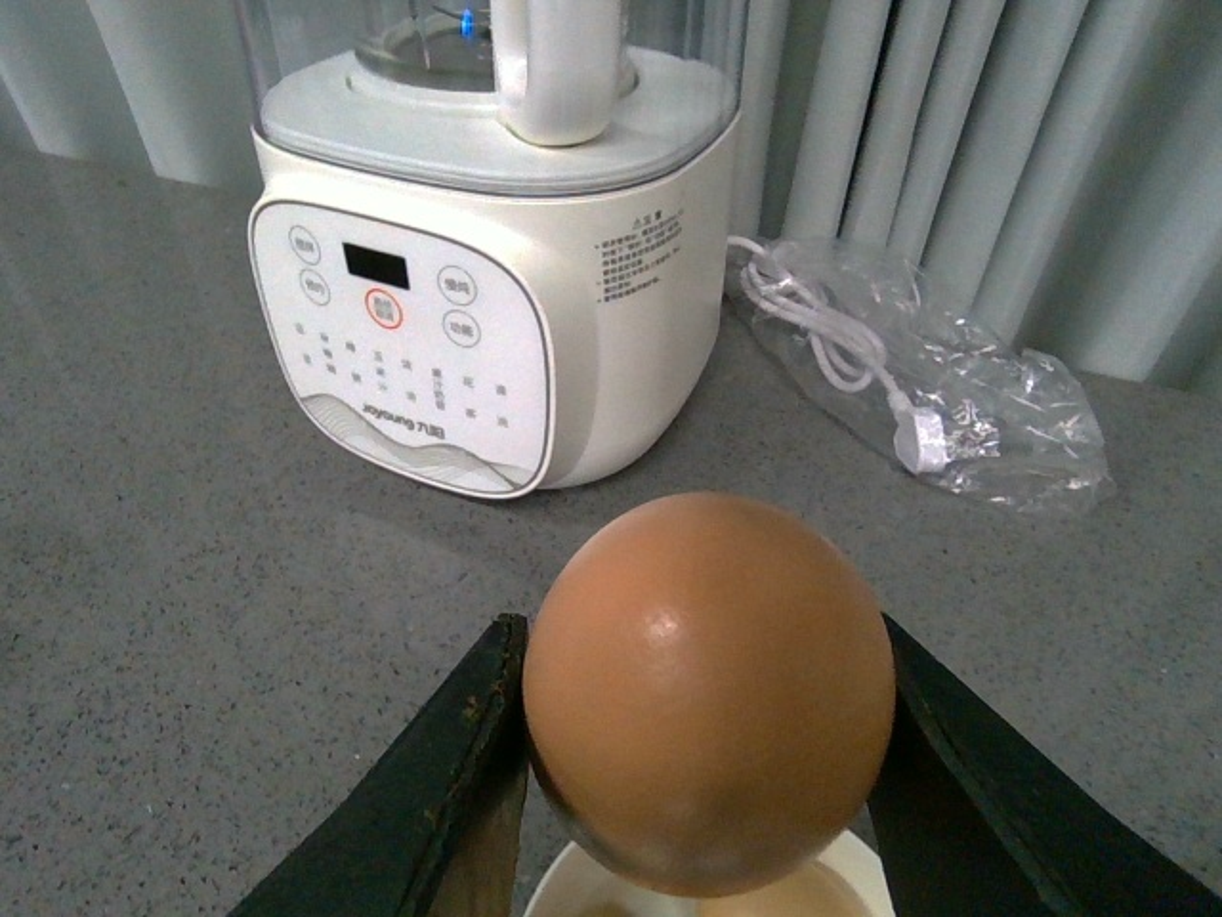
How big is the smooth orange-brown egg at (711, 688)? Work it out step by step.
Physical size ≈ 4.1 cm
Edges: (572, 828), (843, 557)
Apparent size = √((843 − 572)² + (828 − 557)²) = 383 px
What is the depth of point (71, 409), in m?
0.436
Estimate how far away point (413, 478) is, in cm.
36.9
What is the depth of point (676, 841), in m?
0.073
